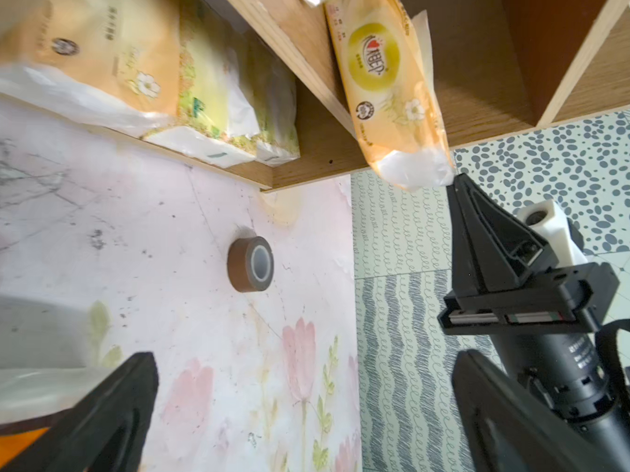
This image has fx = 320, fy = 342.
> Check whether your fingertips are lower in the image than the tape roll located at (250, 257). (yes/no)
Yes
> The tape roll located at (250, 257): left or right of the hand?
Left
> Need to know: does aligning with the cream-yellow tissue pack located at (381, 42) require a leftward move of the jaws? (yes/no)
No
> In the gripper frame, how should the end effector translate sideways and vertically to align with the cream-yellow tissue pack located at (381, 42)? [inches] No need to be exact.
Right by 2 inches / up by 3 inches
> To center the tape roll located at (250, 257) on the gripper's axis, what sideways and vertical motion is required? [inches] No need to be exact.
Left by 2 inches / down by 5 inches
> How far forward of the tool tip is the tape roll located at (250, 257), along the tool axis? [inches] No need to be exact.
Around 8 inches
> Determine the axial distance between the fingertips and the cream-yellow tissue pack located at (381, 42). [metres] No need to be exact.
Around 0.15 metres
